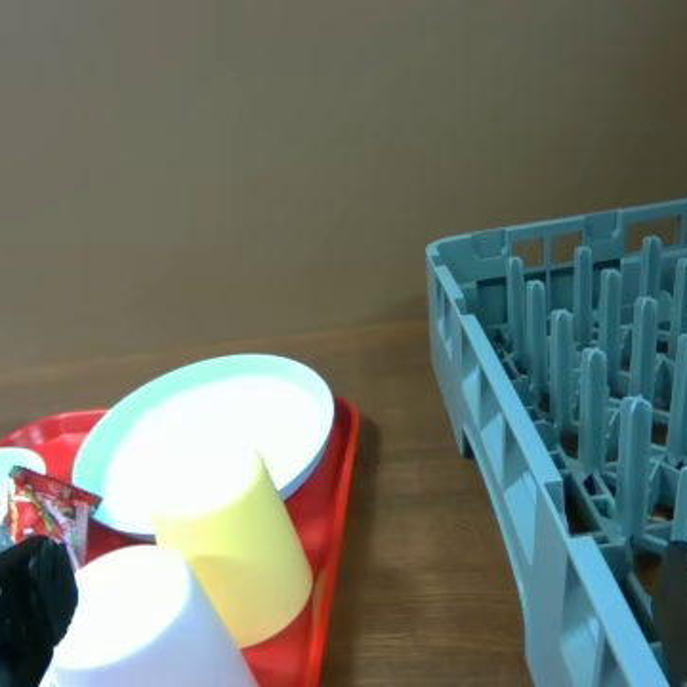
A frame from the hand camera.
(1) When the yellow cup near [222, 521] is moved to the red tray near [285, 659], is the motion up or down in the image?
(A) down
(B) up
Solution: A
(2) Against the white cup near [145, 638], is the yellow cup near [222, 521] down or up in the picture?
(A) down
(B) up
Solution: B
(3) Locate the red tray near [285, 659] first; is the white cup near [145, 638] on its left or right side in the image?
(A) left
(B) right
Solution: A
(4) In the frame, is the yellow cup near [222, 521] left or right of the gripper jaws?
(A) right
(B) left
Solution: B
